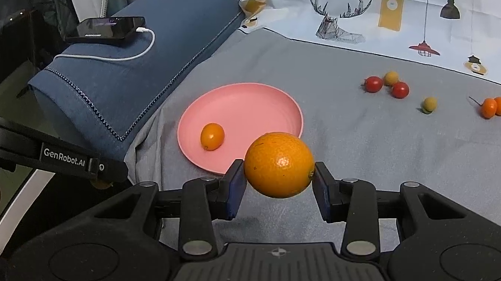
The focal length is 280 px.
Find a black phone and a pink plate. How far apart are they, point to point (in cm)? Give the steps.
Black phone: pixel (116, 30), depth ≈ 40.5 cm
Pink plate: pixel (250, 110), depth ≈ 47.3 cm
Gap in the image plane ≈ 26.7 cm
Depth gap = 47.3 - 40.5 = 6.8 cm
Total distance = √(gap in the image plane² + depth gap²) = √(26.7² + 6.8²) = 27.6 cm
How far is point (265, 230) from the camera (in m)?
0.321
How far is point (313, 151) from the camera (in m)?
0.409
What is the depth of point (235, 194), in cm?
10.6
